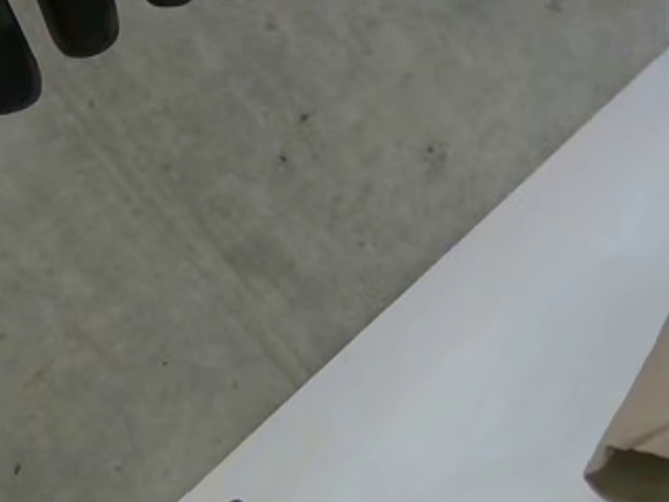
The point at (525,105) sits 30.1 in from the camera.
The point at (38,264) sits 23.7 in from the camera.
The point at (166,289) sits 25.0 in from the camera.
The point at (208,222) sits 25.7 in from the camera.
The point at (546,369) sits 16.1 in from the camera.
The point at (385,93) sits 28.1 in from the camera.
